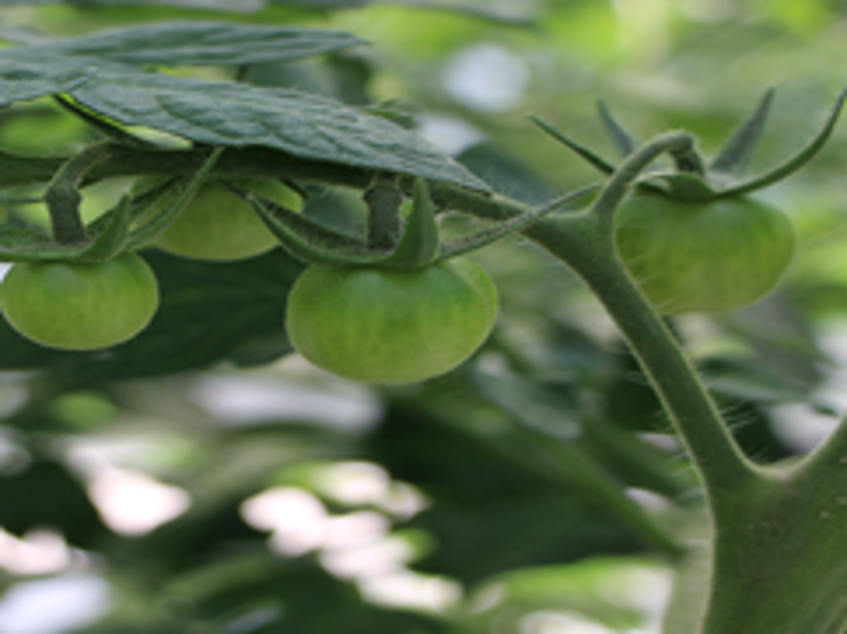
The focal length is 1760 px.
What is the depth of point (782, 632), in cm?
23.7
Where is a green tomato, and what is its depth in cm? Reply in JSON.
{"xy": [390, 320], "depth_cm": 20.2}
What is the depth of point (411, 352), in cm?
20.2
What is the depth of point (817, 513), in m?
0.231
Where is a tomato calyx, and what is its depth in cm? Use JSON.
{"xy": [390, 229], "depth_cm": 20.6}
